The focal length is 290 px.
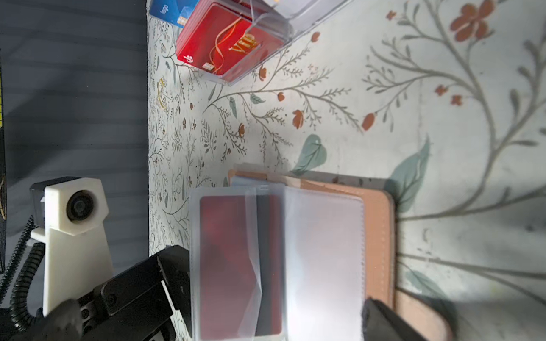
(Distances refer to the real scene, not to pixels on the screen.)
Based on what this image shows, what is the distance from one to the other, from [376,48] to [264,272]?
0.143 meters

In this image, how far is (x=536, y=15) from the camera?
0.099 metres

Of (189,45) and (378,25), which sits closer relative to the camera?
(378,25)

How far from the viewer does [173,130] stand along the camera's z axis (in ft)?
1.481

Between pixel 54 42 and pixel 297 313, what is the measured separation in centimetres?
70.0

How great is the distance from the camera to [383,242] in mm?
139

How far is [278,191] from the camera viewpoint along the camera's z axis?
20.1cm

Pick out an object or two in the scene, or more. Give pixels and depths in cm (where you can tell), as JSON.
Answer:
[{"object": "black card", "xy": [268, 257], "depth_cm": 20.0}, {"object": "red card", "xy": [223, 271], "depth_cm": 18.8}, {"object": "clear acrylic rack", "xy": [307, 6]}]

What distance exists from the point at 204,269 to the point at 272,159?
0.288ft

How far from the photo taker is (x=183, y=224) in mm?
417

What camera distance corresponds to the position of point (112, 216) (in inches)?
25.65

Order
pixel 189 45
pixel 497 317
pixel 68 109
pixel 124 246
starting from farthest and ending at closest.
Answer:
pixel 124 246 → pixel 68 109 → pixel 189 45 → pixel 497 317

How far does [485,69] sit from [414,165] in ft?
0.130

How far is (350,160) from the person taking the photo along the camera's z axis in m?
0.158

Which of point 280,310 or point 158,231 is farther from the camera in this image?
point 158,231

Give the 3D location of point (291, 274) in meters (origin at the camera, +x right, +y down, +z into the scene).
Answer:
(0.010, 0.064, 0.199)

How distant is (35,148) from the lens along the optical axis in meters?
0.545

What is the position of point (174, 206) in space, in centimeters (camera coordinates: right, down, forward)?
(-16.5, 5.6, 45.5)
